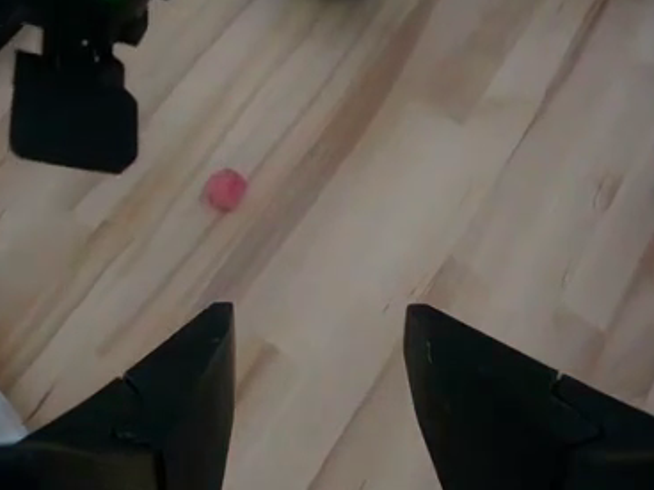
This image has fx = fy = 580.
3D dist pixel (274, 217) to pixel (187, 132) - 10 cm
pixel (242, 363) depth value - 41 cm
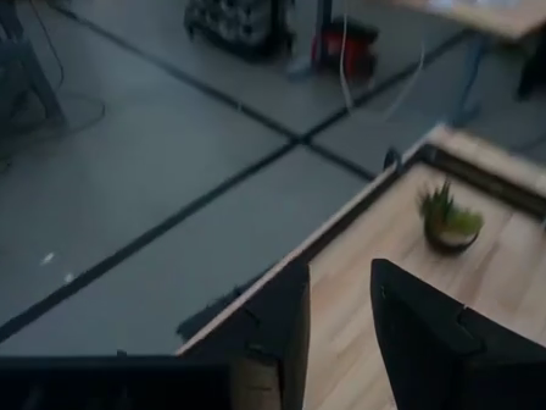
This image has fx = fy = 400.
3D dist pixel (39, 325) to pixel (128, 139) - 127 cm
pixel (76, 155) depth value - 243 cm
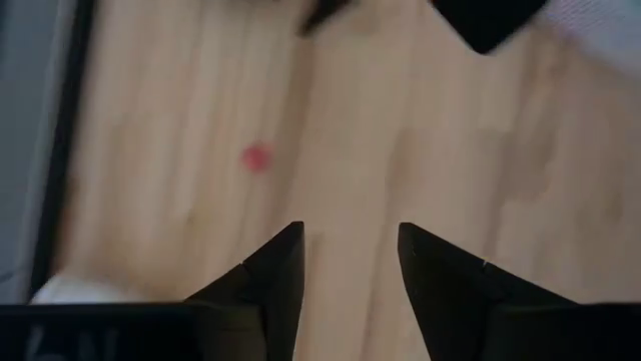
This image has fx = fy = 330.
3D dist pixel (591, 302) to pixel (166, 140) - 55 cm
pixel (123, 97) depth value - 39 cm
